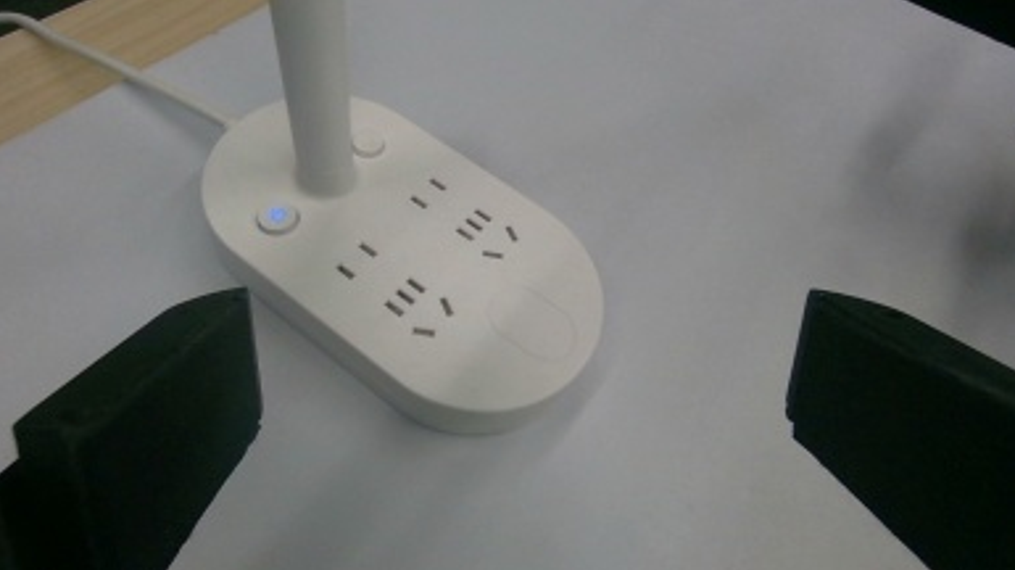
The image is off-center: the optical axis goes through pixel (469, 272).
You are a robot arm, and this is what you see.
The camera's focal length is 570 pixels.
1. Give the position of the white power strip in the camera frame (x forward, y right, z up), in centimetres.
22.1, -1.4, -0.2
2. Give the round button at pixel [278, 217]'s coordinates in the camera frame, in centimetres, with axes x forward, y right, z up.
22.2, -7.4, 2.1
